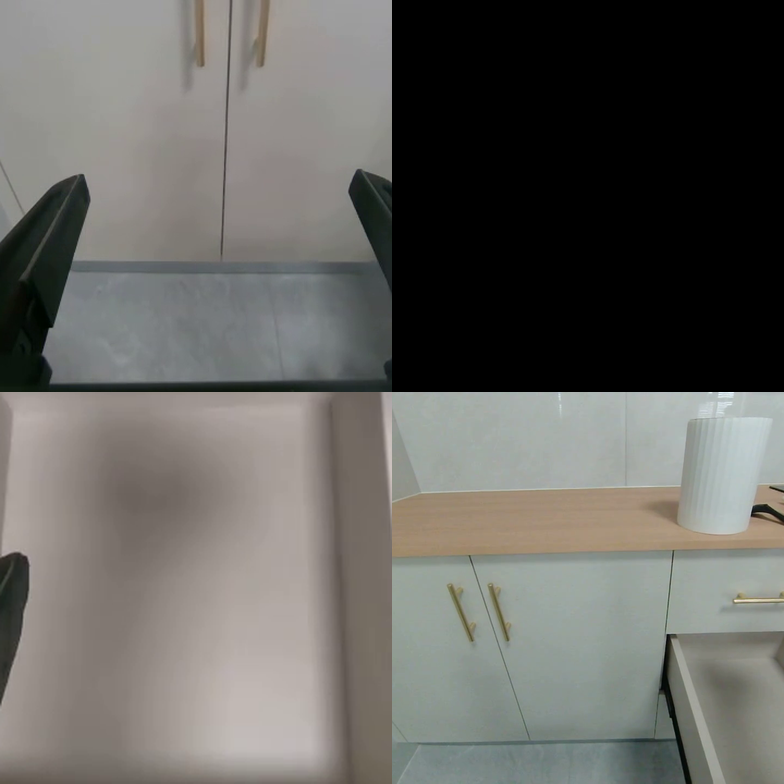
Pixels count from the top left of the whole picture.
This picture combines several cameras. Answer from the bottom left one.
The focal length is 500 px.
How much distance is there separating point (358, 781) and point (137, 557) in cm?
28.1

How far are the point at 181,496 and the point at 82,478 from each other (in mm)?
102

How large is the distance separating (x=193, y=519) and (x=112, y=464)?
0.10m

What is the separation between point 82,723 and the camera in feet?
1.50

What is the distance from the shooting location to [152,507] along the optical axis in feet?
1.65

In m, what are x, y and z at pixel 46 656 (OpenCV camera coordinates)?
(-0.142, 0.065, 0.473)

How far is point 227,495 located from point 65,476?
164 mm

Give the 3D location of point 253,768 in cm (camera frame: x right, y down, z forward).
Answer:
(5.0, 15.8, 44.0)

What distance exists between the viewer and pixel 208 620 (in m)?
0.48

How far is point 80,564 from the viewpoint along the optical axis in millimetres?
493

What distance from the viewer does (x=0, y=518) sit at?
47.5 cm

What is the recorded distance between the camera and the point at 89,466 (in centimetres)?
50.3

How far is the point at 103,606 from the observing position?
1.598ft

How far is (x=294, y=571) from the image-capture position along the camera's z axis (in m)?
0.49

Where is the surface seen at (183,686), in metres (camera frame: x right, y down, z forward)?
(-0.012, 0.092, 0.469)

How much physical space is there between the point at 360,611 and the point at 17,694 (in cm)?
31.3

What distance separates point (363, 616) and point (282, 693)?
105mm

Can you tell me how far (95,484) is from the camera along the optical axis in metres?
0.50
